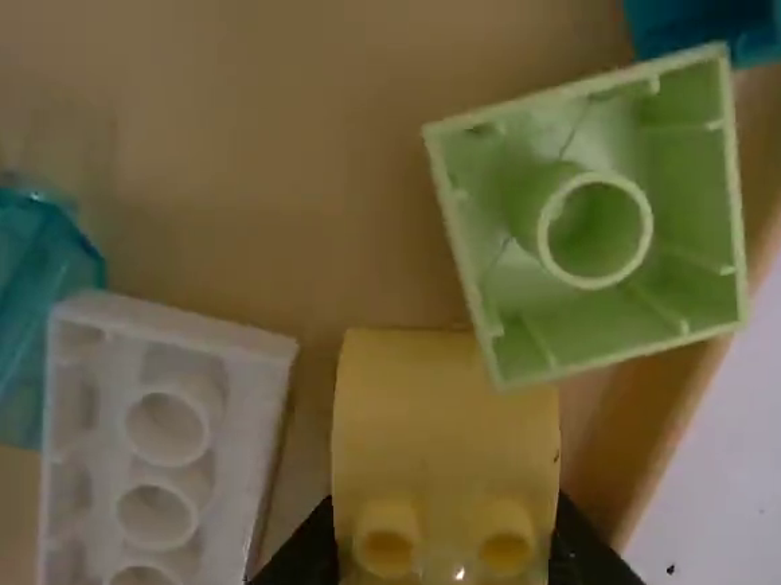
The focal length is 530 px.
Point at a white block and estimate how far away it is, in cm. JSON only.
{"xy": [160, 464], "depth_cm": 8.0}
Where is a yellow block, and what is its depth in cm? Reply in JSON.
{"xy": [446, 418], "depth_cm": 7.1}
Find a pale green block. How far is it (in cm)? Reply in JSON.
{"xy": [592, 215], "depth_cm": 6.4}
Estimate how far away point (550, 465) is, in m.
0.072
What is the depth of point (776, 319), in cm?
9.0
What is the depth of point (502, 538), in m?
0.072
